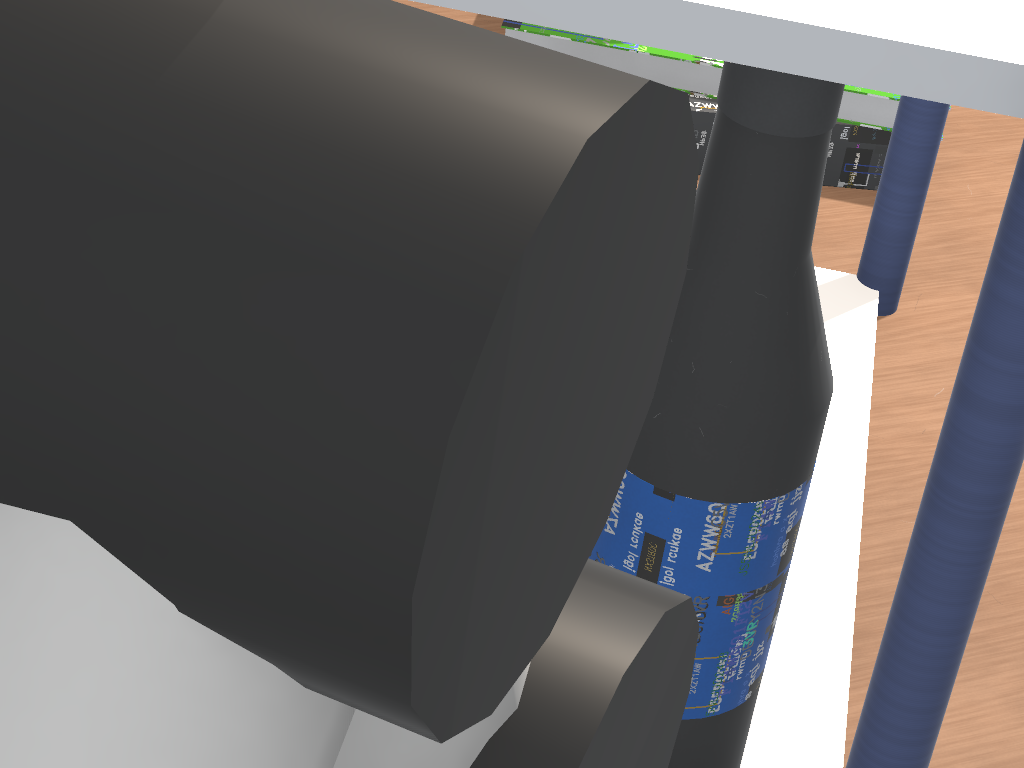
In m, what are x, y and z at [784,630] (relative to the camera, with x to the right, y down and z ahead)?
(0.088, 0.080, 0.724)

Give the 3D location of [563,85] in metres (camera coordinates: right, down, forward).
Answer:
(0.006, -0.036, 0.270)

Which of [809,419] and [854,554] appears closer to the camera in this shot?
[809,419]

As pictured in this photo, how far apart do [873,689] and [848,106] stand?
0.49 m

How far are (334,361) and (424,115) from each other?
0.03 meters

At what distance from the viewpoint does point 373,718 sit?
34.3 centimetres

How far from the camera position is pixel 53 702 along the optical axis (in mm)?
280

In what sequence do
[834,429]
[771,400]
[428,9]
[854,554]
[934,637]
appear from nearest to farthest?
1. [934,637]
2. [771,400]
3. [854,554]
4. [834,429]
5. [428,9]

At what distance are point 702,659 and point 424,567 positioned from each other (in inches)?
14.32

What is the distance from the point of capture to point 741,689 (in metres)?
0.62

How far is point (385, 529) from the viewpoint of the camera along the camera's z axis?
253 mm

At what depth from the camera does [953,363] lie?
90.1 centimetres

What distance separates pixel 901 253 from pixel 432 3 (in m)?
0.47

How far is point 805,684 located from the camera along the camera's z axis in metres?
0.70

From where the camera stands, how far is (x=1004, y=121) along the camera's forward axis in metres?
1.10

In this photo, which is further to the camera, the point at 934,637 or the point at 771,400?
the point at 771,400

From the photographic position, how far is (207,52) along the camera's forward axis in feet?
0.89
